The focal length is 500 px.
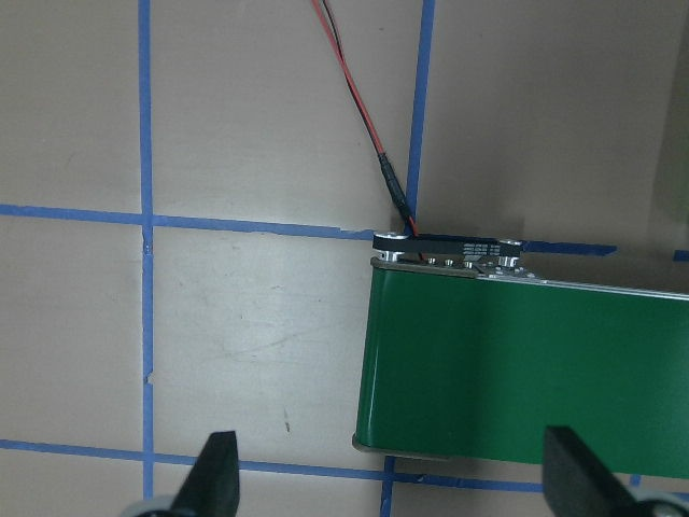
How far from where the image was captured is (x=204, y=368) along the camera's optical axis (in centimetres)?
48.2

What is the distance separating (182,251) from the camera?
1.513 ft

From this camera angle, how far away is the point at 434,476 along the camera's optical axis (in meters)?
0.493

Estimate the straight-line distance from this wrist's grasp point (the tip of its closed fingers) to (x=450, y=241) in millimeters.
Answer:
260

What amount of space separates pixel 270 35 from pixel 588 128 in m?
0.283

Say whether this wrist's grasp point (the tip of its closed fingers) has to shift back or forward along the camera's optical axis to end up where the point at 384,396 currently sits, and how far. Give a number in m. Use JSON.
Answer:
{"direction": "forward", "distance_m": 0.239}

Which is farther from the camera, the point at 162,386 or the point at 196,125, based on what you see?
the point at 162,386

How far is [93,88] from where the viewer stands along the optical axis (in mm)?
437

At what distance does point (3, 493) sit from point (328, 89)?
0.524 m

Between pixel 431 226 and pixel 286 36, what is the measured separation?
206mm

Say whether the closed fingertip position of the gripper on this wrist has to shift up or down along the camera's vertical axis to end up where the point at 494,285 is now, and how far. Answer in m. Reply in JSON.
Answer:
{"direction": "up", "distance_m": 0.038}

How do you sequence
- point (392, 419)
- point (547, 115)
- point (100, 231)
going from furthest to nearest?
point (100, 231)
point (547, 115)
point (392, 419)

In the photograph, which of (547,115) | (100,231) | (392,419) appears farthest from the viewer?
(100,231)

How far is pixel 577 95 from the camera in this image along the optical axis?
1.392 ft

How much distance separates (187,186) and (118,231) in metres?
0.078

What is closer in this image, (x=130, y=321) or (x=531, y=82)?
(x=531, y=82)

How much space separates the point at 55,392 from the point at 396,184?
1.277 feet

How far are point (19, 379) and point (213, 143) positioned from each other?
30.5 centimetres

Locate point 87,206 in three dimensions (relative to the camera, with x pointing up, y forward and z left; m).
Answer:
(0.050, 0.457, 0.238)

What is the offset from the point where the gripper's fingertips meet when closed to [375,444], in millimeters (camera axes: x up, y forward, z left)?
(-92, 246, -10)

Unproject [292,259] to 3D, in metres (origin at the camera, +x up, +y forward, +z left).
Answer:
(0.001, 0.459, 0.051)

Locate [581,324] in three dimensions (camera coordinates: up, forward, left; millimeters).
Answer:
(-50, 387, -182)

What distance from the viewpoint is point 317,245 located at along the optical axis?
456mm

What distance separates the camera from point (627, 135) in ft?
1.407

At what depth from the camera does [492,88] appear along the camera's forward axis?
42.6 centimetres

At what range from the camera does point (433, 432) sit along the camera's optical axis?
1.324 feet

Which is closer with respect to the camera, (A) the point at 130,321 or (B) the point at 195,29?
(B) the point at 195,29
